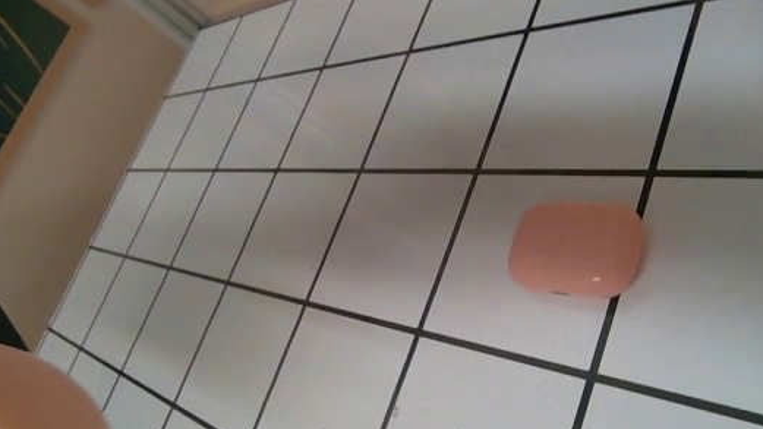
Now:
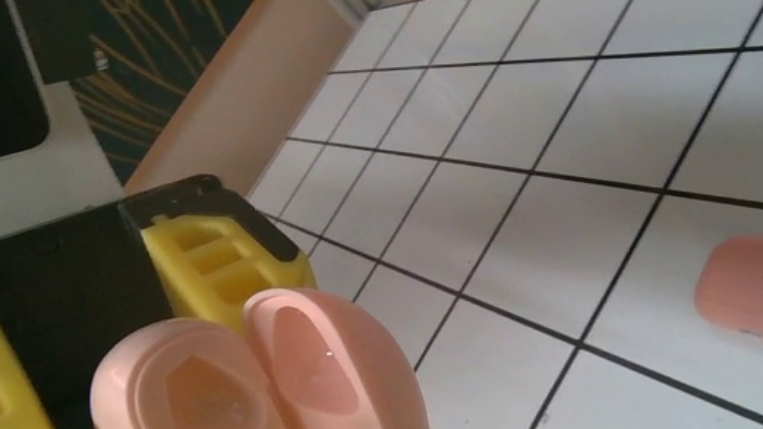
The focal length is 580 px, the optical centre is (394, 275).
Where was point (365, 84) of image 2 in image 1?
[200, 104]
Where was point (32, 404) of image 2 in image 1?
out of view
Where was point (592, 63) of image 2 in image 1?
[405, 58]
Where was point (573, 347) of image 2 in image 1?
[413, 336]
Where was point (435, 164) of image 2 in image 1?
[272, 176]
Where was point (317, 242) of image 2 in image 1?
[166, 273]
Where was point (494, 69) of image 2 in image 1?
[318, 75]
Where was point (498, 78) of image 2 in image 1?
[323, 83]
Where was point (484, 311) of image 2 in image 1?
[330, 315]
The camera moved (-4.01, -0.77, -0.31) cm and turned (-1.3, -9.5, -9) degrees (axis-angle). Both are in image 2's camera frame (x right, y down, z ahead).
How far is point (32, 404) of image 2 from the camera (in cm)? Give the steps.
Match in image 1: out of view, so can't triangulate
Estimated depth ≈ 9.2 cm
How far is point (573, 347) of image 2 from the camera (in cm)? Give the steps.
Match in image 1: (413, 336)
Lens distortion: small
Corrected for the turn = (413, 336) rotated by (1.3, 9.5, 9) degrees = (501, 334)
Parallax in x = 501 − 573 = -72 px
Pixels from centre = 501 − 394 = 107 px
Depth = (focal length × move right − pixels from centre × move ahead) ÷ parallax = (580 × (-4.01) − 107 × (-0.31)) ÷ (-72) = (-2325.8 − (-33.17)) ÷ (-72) = -2292.63 ÷ (-72) = 31.8 cm
